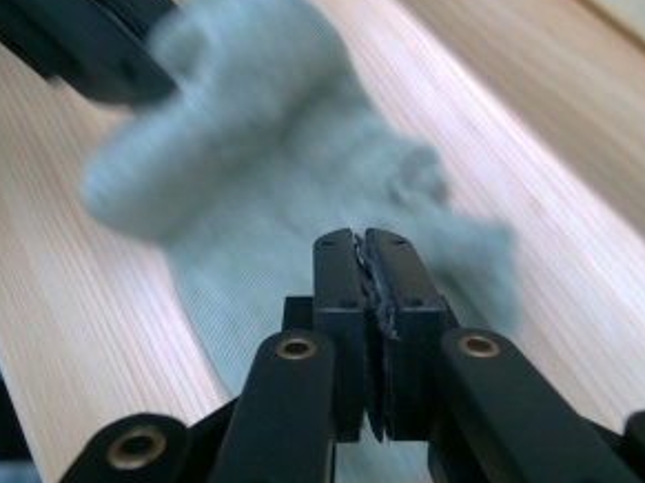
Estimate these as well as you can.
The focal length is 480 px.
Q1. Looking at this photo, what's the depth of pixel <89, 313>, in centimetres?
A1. About 14.8 cm.

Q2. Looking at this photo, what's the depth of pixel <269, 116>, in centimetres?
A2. About 11.9 cm.

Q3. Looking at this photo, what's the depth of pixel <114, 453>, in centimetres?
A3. About 5.1 cm.

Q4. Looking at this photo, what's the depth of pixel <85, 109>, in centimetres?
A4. About 17.1 cm.

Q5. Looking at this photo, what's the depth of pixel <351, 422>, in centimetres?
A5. About 6.9 cm.

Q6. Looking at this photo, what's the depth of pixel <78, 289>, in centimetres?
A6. About 15.1 cm.

